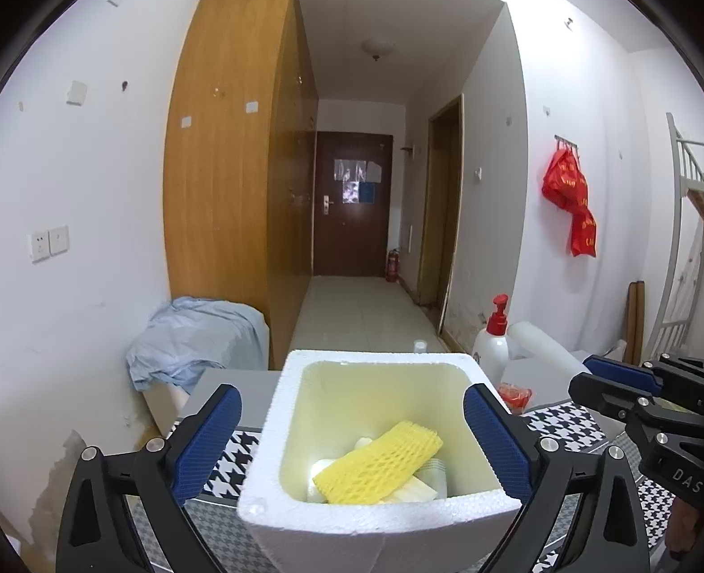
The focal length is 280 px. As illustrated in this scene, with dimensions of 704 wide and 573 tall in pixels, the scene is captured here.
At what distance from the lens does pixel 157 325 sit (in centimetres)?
106.6

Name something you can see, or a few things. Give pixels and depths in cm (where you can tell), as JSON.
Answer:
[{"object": "yellow foam net", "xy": [381, 465]}, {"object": "white foam box", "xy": [269, 505], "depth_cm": 10.0}]

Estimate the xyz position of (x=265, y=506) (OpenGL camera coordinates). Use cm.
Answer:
(-4.3, -10.7, -9.9)

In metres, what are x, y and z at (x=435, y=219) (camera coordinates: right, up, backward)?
(0.841, 0.685, -2.660)

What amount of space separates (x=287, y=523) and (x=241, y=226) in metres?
1.307

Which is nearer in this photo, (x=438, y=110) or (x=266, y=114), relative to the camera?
(x=266, y=114)

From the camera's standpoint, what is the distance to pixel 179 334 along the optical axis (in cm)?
102.2

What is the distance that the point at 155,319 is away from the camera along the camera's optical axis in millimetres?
1096

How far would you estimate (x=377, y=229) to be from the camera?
3788mm

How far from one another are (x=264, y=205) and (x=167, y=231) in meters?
0.561

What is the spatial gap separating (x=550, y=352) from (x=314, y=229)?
3.739 meters

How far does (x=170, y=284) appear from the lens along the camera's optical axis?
1.283m

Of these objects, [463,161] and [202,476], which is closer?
[202,476]

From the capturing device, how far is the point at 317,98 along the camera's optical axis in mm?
3095

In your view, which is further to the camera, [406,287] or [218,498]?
[406,287]

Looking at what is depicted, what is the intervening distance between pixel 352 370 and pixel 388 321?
2.356m

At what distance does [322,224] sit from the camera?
371.8 centimetres

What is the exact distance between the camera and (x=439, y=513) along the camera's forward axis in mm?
97
